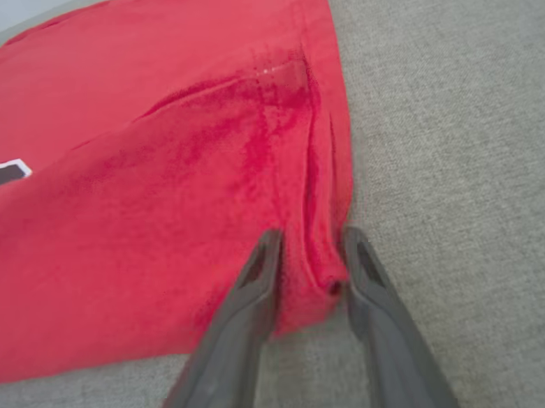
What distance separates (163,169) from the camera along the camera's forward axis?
0.133 m

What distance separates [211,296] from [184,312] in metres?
0.010

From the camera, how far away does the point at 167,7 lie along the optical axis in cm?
22.5

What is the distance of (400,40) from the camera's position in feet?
0.481

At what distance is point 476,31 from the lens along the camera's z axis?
13.5 centimetres

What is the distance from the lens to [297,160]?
0.118 meters

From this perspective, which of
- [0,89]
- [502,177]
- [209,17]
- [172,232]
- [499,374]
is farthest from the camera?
[0,89]

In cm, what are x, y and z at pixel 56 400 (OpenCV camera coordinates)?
(-6.9, 6.4, 11.5)

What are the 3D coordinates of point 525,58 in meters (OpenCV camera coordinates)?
(0.095, -0.055, 0.119)

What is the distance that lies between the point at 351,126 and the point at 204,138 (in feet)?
0.179

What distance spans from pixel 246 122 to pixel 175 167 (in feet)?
0.101

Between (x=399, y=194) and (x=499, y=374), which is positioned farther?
(x=399, y=194)

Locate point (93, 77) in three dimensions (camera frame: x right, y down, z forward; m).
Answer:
(-0.094, -0.067, 0.202)

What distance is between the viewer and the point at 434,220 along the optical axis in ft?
0.321

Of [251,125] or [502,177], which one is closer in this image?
[502,177]

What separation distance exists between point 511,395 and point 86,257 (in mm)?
139

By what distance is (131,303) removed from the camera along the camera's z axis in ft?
0.383

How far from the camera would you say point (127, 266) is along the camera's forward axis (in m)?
0.124

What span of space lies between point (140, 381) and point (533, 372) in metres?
0.111

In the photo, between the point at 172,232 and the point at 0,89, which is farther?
the point at 0,89

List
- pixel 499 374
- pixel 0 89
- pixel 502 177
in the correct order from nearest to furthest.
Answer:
pixel 499 374, pixel 502 177, pixel 0 89

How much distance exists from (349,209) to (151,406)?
0.085m

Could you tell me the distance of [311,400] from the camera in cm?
8.7
